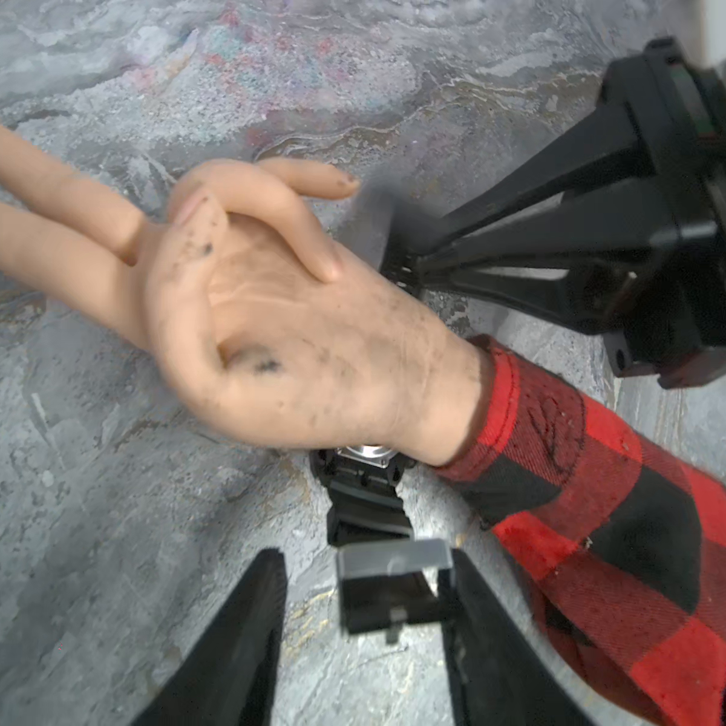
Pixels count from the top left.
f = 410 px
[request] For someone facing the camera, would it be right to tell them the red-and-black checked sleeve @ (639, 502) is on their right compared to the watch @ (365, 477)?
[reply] no
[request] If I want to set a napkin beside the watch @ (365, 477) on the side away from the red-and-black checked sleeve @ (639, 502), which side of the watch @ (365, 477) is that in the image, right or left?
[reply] left
